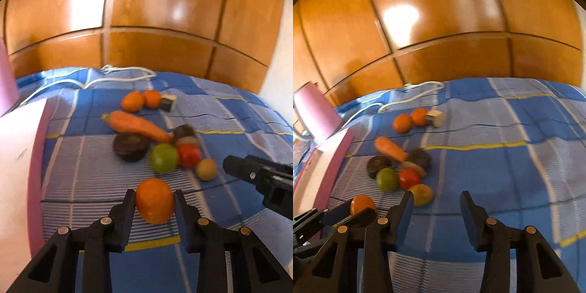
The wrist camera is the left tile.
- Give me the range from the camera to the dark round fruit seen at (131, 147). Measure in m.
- About 0.162 metres.
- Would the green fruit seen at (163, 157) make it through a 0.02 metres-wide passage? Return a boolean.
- False
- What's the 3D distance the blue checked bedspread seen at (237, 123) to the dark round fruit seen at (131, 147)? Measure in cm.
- About 25.0 centimetres.
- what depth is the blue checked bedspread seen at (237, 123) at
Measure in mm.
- About 278 millimetres.
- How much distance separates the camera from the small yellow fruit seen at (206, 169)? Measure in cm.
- About 15.5 centimetres.
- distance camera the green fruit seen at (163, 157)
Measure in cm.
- About 15.0 centimetres.
